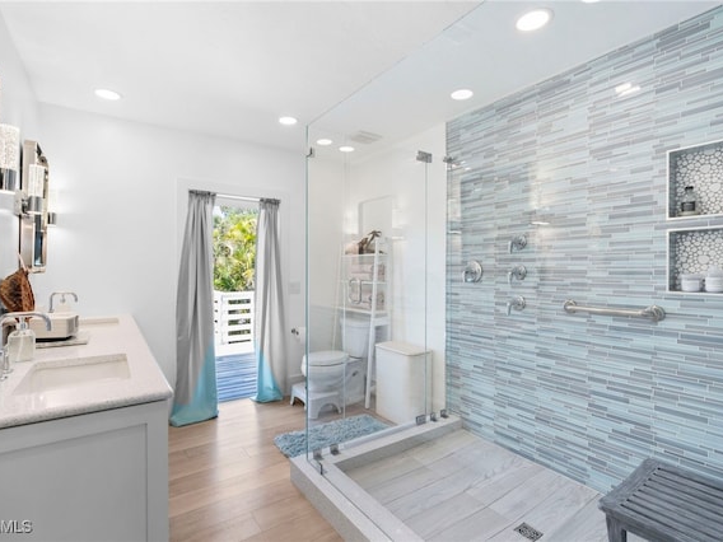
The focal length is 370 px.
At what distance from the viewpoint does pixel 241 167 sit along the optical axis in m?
3.48

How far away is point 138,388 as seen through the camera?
1208 millimetres

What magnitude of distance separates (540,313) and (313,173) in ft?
5.77

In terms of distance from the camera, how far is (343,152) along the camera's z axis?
2478mm

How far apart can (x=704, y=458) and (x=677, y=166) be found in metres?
1.38

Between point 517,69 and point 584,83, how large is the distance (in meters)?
0.38

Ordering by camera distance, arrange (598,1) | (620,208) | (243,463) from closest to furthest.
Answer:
(598,1) < (620,208) < (243,463)

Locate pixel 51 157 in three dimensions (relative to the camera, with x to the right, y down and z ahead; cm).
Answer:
(-226, -83, 265)

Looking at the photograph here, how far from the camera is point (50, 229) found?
8.65ft

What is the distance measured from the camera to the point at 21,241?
2.04 meters

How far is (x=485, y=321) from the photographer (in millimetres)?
2668

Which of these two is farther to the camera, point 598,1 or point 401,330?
point 401,330

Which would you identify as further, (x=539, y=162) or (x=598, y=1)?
(x=539, y=162)

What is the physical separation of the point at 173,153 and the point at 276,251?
123 centimetres

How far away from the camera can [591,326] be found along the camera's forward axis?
215cm

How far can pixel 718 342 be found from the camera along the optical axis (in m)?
1.71

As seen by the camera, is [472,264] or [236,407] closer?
[472,264]

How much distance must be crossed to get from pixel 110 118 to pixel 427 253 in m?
2.68

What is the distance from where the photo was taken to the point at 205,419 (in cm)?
312

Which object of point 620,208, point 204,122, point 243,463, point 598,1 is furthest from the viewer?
point 204,122

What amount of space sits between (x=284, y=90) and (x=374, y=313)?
1.61 metres

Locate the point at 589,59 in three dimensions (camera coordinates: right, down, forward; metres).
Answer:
(1.25, -1.16, 2.07)

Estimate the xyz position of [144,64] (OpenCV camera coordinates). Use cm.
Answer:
(-126, -120, 212)
